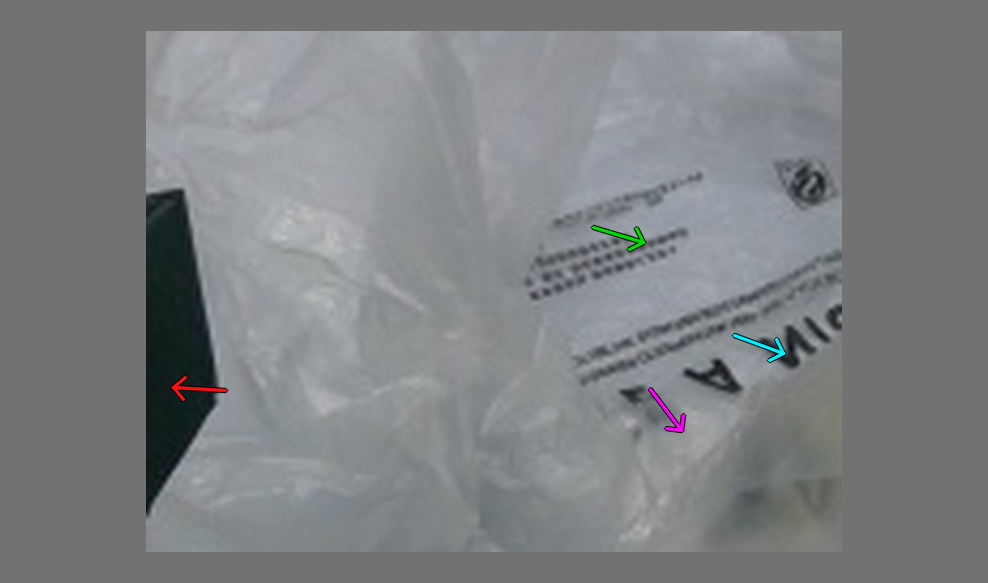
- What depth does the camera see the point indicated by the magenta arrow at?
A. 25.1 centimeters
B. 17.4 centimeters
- A. 25.1 centimeters
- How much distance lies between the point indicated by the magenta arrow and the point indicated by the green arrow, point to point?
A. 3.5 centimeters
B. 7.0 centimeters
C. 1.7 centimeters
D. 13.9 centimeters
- B. 7.0 centimeters
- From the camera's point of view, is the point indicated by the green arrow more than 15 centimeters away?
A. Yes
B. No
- A. Yes
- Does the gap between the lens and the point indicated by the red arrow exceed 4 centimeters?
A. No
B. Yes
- B. Yes
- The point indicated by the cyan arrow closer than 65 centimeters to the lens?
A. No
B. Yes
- B. Yes
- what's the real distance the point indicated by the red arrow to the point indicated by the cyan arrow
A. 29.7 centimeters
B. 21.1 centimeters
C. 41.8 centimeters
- B. 21.1 centimeters
